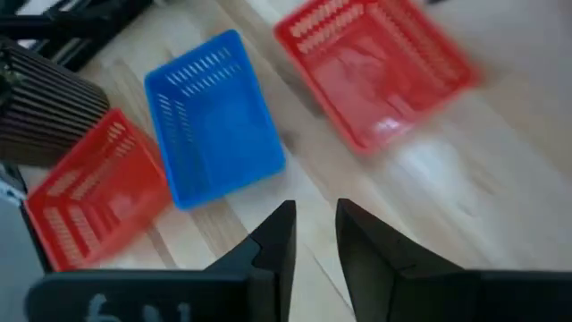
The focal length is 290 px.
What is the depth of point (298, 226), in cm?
29.5
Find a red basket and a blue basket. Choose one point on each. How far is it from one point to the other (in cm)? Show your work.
Red basket: at (375, 63), depth ≈ 30.7 cm
Blue basket: at (215, 117), depth ≈ 34.2 cm
Offset across the image ≈ 18.6 cm
Depth offset = 34.2 - 30.7 = 3.5 cm
Distance = sqrt(offset across the image^2 + depth offset^2) = sqrt(18.6^2 + 3.5^2) = 18.9 cm
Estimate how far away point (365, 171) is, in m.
0.29
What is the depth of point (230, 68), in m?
0.34
